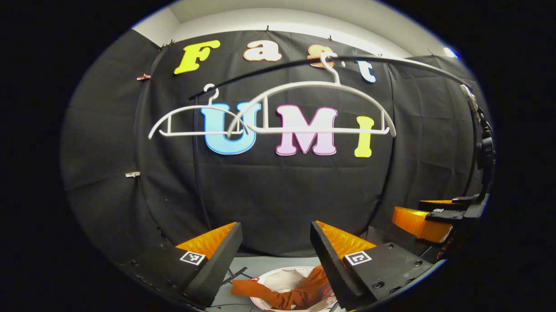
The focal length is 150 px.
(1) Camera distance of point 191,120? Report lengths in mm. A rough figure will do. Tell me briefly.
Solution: Around 682 mm.
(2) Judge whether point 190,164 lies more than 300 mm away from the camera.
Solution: Yes
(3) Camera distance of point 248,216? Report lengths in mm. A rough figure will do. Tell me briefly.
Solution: Roughly 787 mm.
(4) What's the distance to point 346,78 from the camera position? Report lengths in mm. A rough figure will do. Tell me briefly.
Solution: It's roughly 751 mm from the lens.
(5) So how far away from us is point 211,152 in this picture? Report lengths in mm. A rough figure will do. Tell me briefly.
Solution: Estimated at 704 mm.
